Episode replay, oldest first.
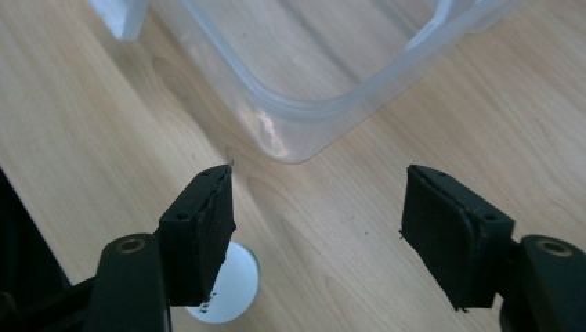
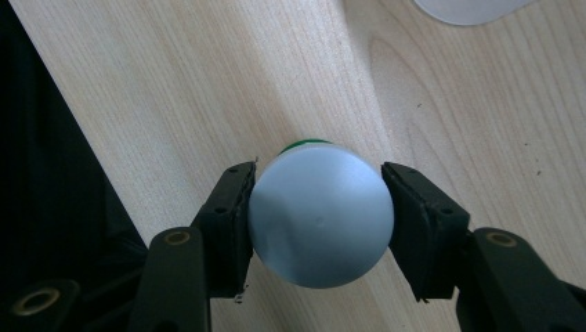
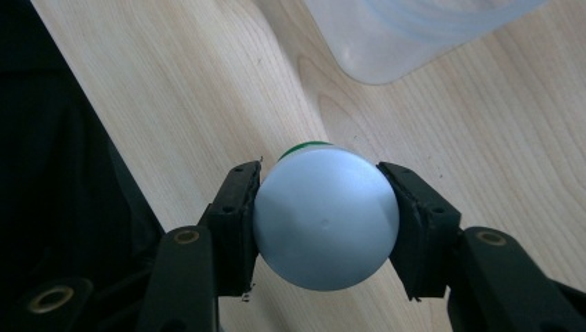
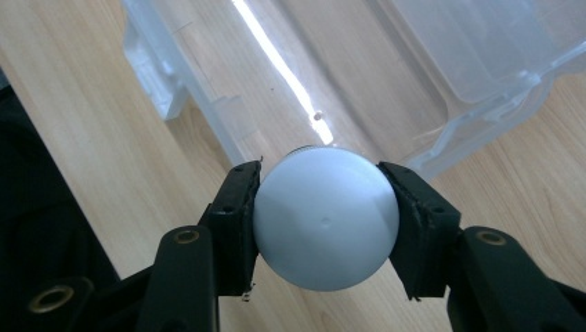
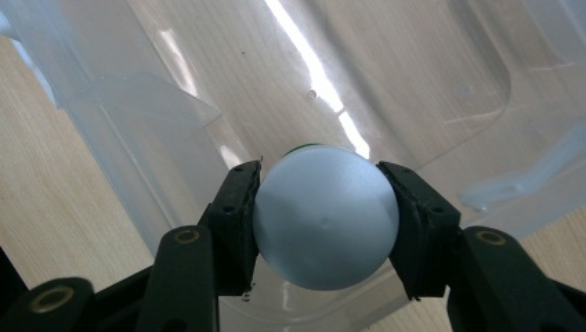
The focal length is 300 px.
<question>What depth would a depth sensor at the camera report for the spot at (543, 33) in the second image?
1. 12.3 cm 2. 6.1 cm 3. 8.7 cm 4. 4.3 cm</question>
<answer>1.</answer>
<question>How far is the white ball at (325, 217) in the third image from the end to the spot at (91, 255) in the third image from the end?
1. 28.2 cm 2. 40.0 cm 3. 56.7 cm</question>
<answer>1.</answer>
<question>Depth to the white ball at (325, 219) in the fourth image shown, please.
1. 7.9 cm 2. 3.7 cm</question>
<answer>1.</answer>
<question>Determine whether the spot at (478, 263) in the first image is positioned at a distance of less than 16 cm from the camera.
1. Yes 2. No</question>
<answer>1.</answer>
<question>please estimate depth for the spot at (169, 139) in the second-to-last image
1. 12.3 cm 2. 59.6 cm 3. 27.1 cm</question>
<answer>3.</answer>
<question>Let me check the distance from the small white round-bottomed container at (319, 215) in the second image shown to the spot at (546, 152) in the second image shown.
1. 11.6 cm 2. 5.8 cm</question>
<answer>1.</answer>
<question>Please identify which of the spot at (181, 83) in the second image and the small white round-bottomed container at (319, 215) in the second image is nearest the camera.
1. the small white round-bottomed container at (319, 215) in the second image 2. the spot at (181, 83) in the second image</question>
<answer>1.</answer>
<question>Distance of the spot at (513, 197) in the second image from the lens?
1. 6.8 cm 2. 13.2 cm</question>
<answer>2.</answer>
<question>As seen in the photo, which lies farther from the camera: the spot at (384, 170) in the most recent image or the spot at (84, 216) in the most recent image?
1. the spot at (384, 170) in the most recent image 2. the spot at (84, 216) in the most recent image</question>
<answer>2.</answer>
